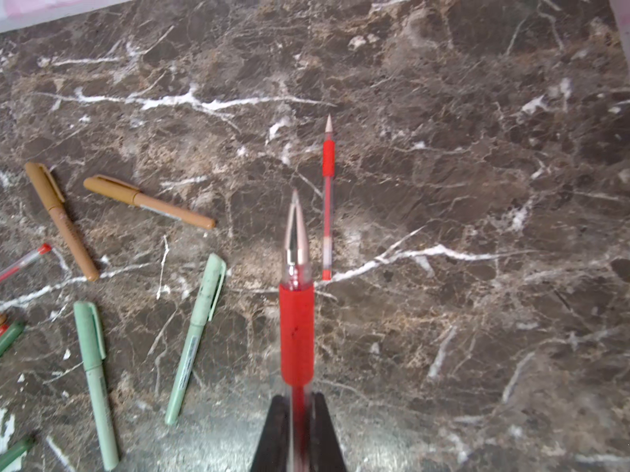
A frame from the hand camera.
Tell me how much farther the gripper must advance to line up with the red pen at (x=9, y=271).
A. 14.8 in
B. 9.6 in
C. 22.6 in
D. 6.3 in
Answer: D
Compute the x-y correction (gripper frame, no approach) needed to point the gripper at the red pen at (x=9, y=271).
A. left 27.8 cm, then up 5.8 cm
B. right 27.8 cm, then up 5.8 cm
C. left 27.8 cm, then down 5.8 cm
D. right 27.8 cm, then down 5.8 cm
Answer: C
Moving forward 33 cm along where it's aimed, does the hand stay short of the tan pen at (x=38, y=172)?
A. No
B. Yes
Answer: A
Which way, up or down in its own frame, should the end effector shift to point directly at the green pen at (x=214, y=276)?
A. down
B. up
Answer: A
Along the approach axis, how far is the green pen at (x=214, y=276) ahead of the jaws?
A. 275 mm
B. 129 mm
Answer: B
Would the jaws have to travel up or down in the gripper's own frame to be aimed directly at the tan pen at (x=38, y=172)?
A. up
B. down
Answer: A
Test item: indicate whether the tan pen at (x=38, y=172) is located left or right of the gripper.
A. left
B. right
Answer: A
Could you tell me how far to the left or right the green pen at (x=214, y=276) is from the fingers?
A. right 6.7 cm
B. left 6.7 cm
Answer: B
